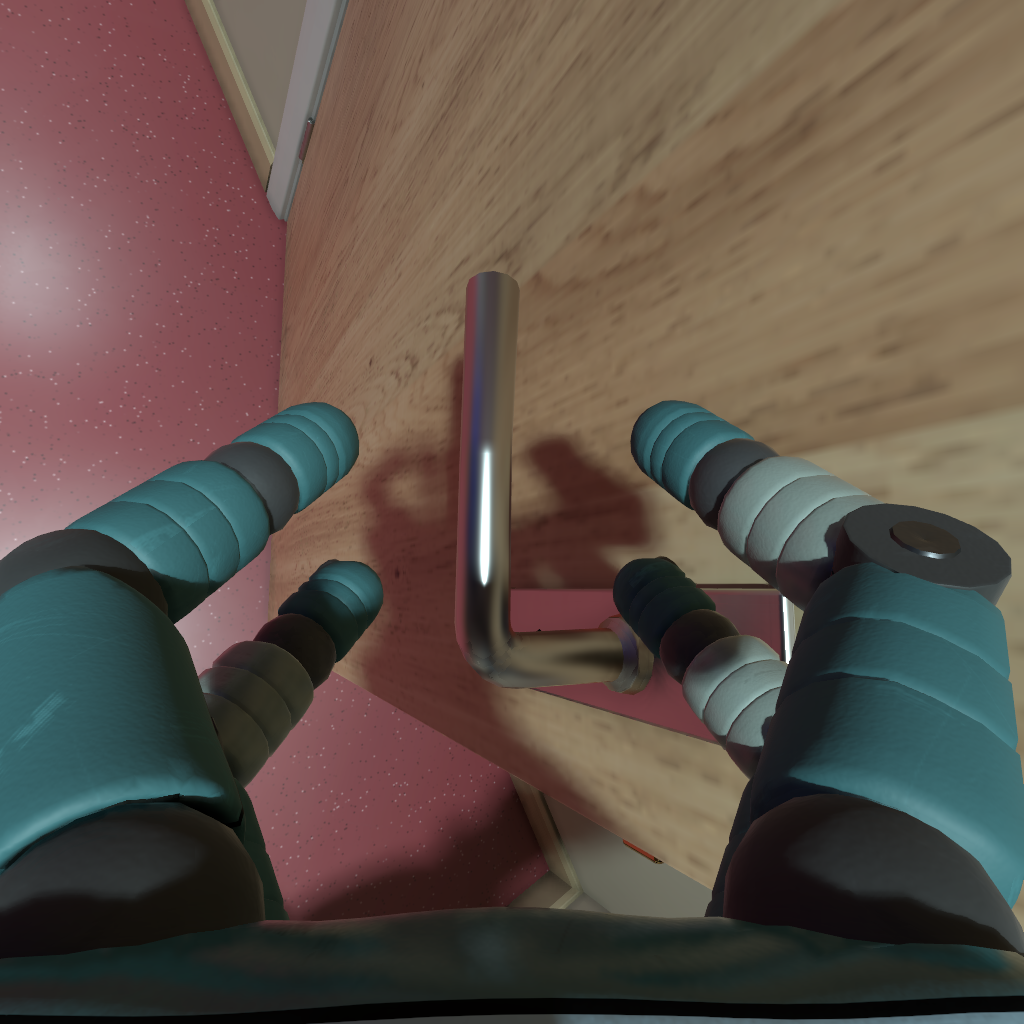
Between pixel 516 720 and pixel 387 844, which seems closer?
pixel 516 720

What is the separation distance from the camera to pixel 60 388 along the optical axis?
3.216 ft

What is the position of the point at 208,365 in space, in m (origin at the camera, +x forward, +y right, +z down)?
(1.087, -0.543, -0.262)

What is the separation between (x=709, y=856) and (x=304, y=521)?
710 mm

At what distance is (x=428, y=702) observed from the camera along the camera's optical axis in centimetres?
36.4

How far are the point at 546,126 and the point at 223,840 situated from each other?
1.007ft

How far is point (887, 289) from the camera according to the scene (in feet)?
0.439

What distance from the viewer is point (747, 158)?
17.1 centimetres

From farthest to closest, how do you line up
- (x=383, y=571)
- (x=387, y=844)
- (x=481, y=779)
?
(x=481, y=779) > (x=387, y=844) > (x=383, y=571)

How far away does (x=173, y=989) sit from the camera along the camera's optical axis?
3.2 centimetres

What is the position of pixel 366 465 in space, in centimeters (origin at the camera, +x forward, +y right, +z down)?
(52.7, -12.6, -4.0)

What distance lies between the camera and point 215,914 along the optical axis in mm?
41

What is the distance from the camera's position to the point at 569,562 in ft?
0.783

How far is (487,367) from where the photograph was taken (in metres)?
0.176

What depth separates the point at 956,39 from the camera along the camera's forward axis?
0.124 m

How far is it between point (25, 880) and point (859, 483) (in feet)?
0.492

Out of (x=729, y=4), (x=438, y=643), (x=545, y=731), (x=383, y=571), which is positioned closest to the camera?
(x=729, y=4)

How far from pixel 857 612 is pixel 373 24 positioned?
75.2cm

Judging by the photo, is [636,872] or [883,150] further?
[636,872]

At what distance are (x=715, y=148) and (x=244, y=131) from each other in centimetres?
125.8

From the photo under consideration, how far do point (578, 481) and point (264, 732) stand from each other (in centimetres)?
15.8

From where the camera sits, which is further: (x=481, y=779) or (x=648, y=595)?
(x=481, y=779)

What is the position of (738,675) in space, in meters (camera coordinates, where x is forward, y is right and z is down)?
(0.105, 0.039, 0.028)
